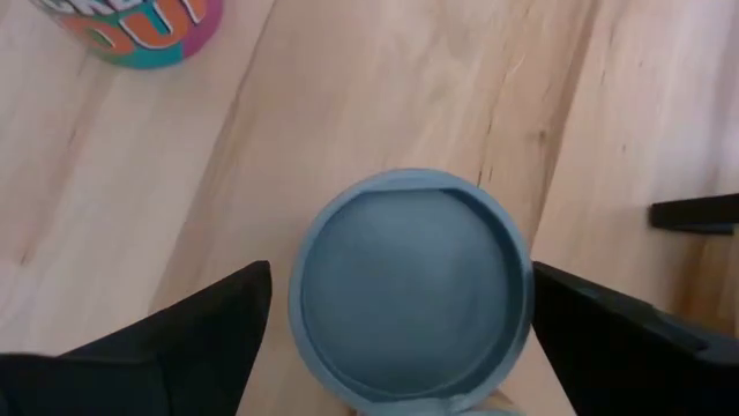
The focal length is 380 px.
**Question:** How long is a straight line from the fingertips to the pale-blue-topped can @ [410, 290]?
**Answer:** Around 0.8 cm, I'd say.

